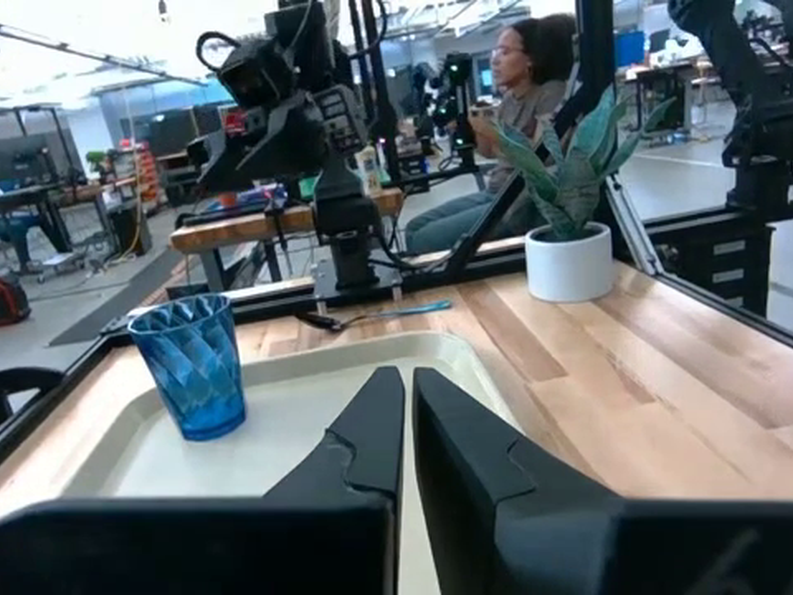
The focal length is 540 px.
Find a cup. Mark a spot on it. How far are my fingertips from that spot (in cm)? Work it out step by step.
Where the fingertips would meet: at (420, 395), depth ≈ 11.0 cm
Cup: at (180, 333), depth ≈ 44.2 cm
Forward = object depth − fingertip depth = 44.2 − 11.0 = 33.2 cm
Right of the fingertips ≈ -16.7 cm
Down from the fingertips ≈ 0.7 cm
Distance = √(forward² + right² + down²) = √(33.2² + (-16.7)² + 0.7²) = 37.2 cm
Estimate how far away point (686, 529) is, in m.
0.04
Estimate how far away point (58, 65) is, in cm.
474.3
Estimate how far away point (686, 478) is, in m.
0.34
